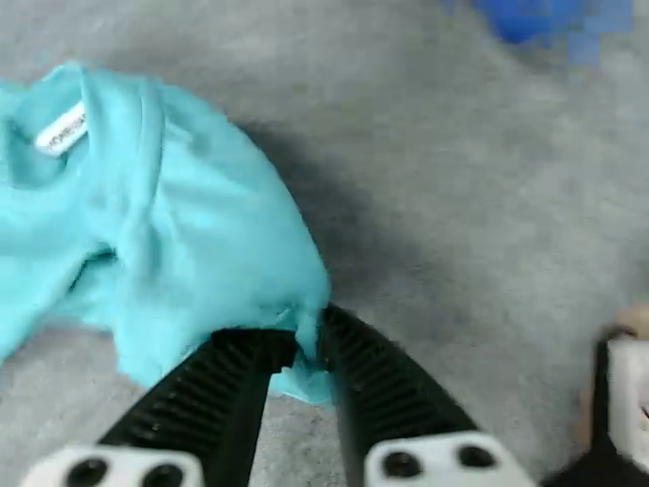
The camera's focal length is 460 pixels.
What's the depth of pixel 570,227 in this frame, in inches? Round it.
9 in.
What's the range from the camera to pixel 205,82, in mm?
239 mm.
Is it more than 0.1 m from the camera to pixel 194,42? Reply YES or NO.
YES.
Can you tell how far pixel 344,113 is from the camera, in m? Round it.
0.24 m.
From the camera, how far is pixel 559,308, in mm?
232 mm.
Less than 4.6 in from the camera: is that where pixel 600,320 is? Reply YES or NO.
NO.
